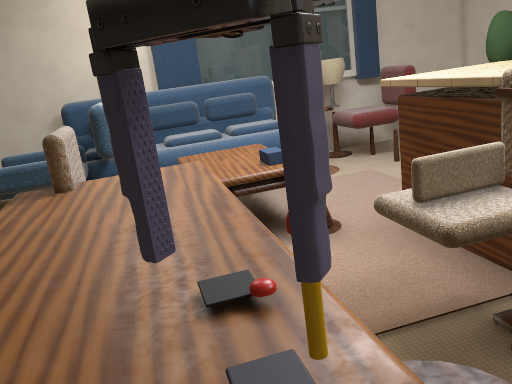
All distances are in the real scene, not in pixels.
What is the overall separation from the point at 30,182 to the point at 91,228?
249.0 centimetres

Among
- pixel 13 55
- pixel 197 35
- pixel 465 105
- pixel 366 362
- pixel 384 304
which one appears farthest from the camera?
pixel 13 55

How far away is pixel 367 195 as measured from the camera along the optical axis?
3774 millimetres

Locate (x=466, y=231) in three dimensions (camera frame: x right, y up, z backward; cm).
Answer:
(70.2, -13.2, -151.7)

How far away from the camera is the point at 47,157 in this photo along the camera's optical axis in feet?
5.737

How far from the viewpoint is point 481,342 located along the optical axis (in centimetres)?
177.6

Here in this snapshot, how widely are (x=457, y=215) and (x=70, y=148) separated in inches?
60.77

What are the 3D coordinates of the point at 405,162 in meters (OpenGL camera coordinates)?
(0.973, 0.192, -2.964)

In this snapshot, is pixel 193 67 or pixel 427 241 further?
pixel 193 67

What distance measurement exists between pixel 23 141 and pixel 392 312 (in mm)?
4379

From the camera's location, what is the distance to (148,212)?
235mm

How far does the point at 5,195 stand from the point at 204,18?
4.137 m

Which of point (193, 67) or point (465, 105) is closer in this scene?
point (465, 105)

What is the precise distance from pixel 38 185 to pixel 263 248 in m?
2.996

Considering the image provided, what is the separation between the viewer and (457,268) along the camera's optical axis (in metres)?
2.351

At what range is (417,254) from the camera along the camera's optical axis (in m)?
2.572

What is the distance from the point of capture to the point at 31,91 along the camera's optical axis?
15.844ft

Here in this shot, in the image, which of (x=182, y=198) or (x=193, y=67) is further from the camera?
(x=193, y=67)

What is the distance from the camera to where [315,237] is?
0.625 feet

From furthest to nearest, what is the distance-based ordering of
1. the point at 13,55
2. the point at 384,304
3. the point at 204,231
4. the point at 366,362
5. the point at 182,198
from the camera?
the point at 13,55, the point at 384,304, the point at 182,198, the point at 204,231, the point at 366,362

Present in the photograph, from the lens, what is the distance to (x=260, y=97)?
5.212 meters

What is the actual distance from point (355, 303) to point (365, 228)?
3.252 feet

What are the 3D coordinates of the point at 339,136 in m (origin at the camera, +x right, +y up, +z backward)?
(1.082, 0.719, -5.899)
